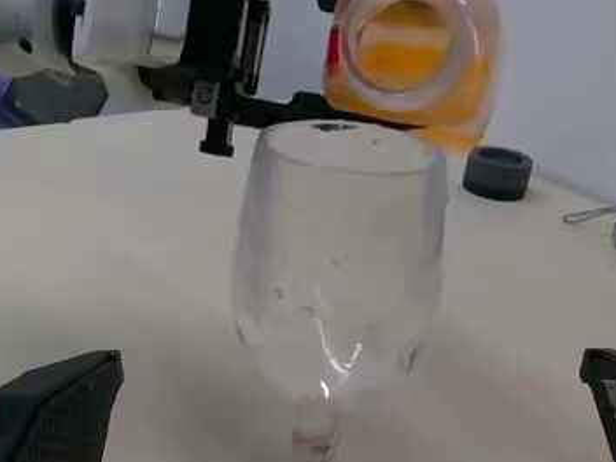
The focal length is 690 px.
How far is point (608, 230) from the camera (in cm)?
60.3
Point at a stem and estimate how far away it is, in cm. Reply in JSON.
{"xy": [317, 419], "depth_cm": 24.4}
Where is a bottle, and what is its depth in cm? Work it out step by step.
Pixel: (415, 42)
Opposite edges: (331, 30), (494, 81)
Apparent span = √((494 - 331)² + (81 - 30)²) = 171 px
Actual span ≈ 5.8 cm
Depth = focal length · actual span / apparent span = 690 · 5.8 / 171 = 23.4 cm
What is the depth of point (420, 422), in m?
0.36
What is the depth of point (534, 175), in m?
0.70
